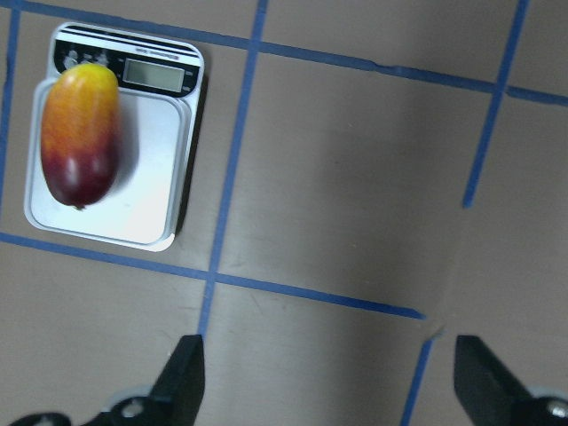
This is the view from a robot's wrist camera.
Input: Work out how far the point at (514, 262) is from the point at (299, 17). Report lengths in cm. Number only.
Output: 32.6
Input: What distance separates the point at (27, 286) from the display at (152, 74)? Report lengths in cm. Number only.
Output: 26.3
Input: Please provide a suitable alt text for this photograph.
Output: A red and yellow fruit-like object rests on a small white digital scale, on a brown surface marked with blue lines.
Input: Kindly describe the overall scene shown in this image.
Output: The image looks down on a brown surface divided by blue lines into a rough grid. A white digital scale holding a rounded object coloured yellow and dark red sits in the upper left. Dark gripper parts are visible at the two lower corners.
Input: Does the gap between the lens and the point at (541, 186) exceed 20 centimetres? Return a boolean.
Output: True
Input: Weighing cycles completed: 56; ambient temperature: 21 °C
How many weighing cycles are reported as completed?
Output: The reported number of completed weighing cycles is 56.
